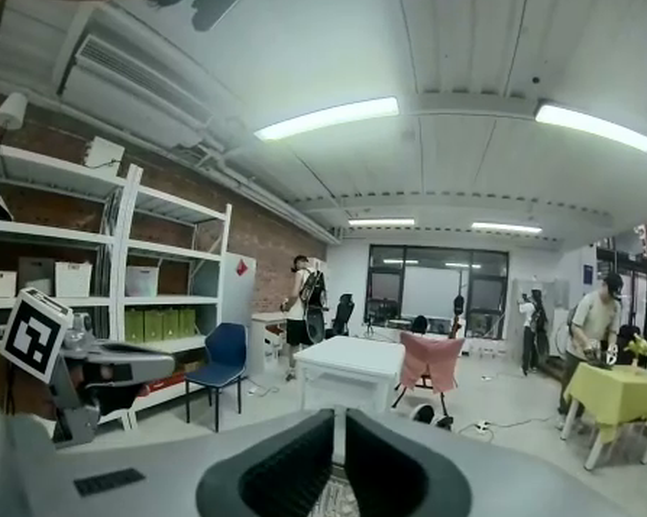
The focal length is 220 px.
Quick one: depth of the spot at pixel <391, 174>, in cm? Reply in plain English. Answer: Along the camera's viewing axis, the spot at pixel <391, 174> is 290 cm out.
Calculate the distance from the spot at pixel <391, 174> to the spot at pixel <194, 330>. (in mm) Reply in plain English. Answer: distance from the spot at pixel <391, 174> to the spot at pixel <194, 330> is roughly 3097 mm
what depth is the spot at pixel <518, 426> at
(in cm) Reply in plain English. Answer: In this image, the depth of the spot at pixel <518, 426> is roughly 120 cm.
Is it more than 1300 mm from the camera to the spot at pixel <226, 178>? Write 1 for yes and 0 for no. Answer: 1
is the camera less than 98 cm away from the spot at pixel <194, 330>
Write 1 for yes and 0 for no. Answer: 0
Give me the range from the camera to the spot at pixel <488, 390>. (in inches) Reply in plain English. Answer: The spot at pixel <488, 390> sits 81 in from the camera.
